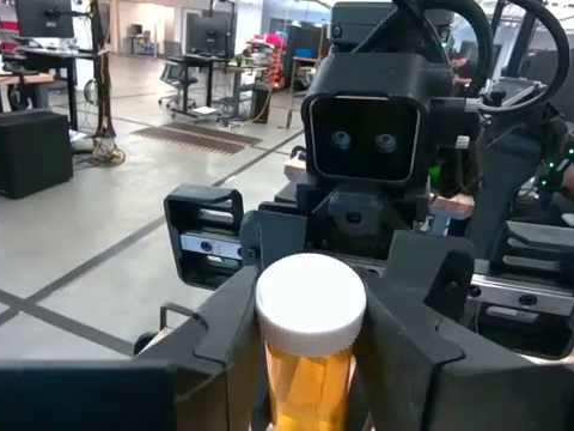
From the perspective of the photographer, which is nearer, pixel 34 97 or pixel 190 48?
pixel 34 97

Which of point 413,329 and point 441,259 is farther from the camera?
point 441,259

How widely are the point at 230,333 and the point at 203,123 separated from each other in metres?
6.058

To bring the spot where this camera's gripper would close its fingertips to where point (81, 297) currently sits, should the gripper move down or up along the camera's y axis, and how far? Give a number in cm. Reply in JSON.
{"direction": "down", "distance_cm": 41.2}

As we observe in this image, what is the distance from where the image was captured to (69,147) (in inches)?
126.86

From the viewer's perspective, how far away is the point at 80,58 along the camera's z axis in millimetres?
3738

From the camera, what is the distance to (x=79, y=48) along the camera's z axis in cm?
385.9

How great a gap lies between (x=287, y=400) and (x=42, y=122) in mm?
3456

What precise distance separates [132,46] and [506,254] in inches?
258.34

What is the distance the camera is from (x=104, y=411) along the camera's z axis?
0.034 meters

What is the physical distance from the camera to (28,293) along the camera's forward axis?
6.410ft

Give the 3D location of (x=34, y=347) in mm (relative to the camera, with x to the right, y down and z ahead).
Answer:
(-1108, 579, 1641)

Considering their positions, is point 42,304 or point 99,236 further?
point 99,236

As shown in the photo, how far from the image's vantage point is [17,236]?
96.17 inches

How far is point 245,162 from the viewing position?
4444 mm

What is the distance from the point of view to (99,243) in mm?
2503

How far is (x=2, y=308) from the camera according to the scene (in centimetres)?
184.1

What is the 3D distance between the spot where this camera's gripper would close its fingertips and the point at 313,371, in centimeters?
2.6

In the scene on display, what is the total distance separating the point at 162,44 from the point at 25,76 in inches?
118.00

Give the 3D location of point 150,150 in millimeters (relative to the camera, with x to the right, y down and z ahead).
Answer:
(-1585, -752, 4430)

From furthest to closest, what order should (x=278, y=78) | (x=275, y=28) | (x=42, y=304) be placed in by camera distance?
(x=278, y=78) → (x=275, y=28) → (x=42, y=304)

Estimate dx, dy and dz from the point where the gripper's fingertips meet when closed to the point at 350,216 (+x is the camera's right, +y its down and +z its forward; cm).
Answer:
(2.3, -2.0, 7.3)

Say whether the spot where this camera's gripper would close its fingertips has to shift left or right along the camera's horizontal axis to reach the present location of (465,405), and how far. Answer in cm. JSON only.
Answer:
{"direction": "right", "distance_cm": 1.7}

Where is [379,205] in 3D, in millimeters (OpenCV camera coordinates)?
(41, -4, 174)

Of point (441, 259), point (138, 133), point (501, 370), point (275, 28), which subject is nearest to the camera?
point (501, 370)

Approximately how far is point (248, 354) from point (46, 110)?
3.752m

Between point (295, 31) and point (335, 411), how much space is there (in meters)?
6.182
